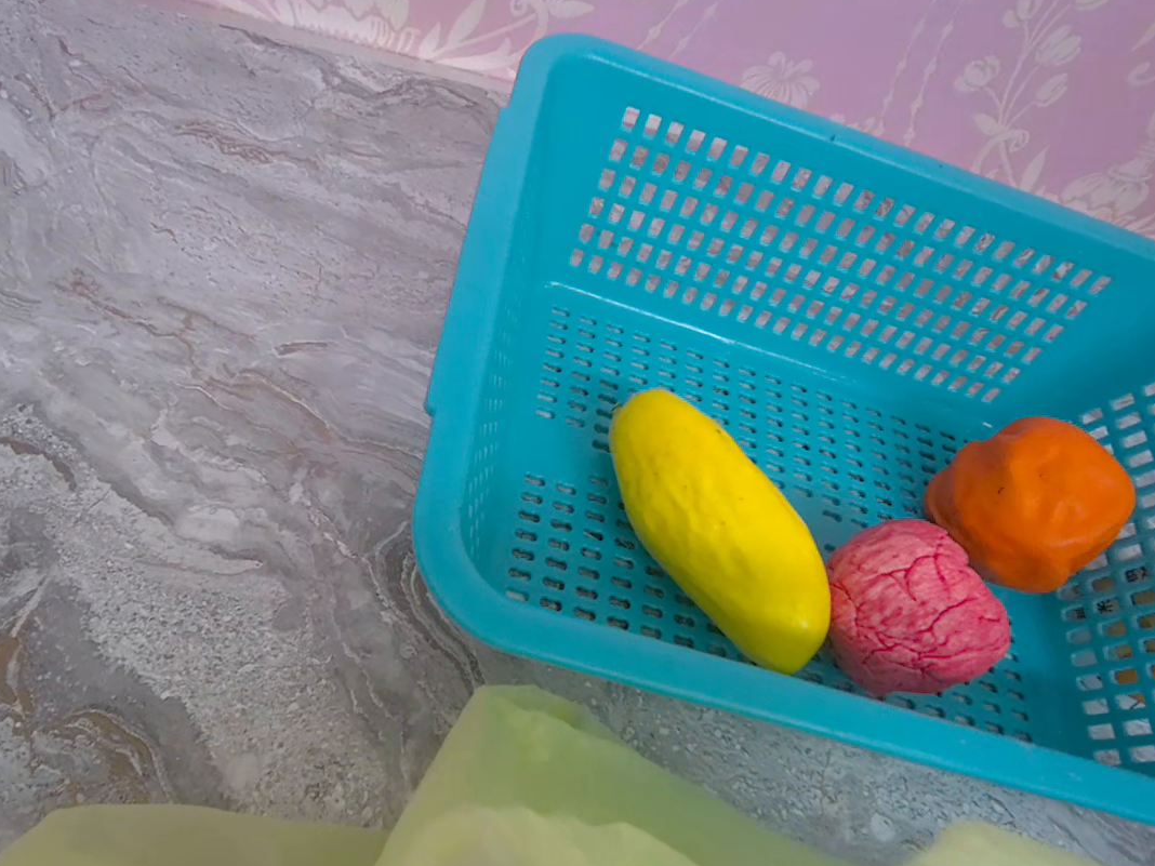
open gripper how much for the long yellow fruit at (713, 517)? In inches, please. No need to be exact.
I'd say 2in.

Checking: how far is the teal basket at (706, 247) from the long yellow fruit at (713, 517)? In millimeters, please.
153mm or so.

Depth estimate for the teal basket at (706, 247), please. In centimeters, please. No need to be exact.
Around 37cm.

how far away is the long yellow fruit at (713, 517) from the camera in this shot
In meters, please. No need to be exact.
0.29m or so.

